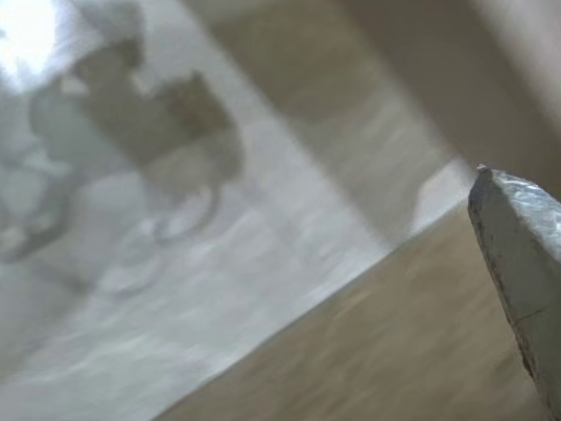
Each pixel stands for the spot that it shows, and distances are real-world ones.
Distance from the point at 77,274 to the point at 63,179?
0.097 meters.
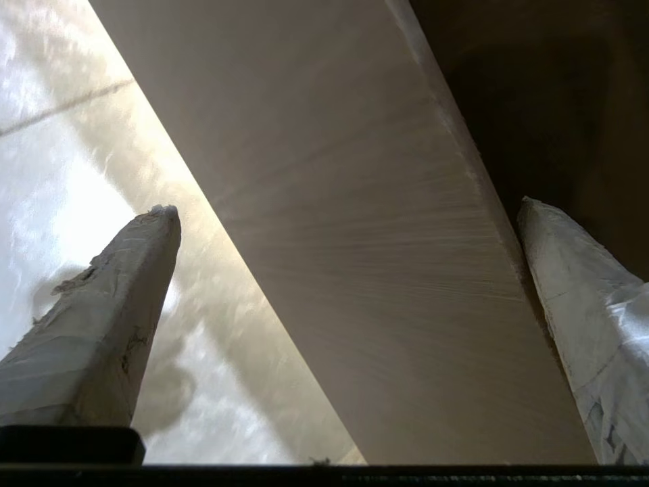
Distance from the point at 255,408 to the point at 26,42?
0.457 meters.
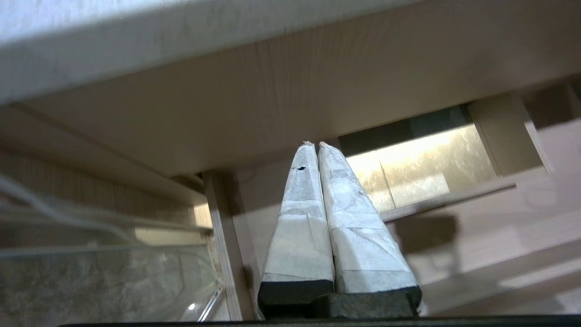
Distance from the point at 540,111 to the point at 505,206?
0.264 meters.
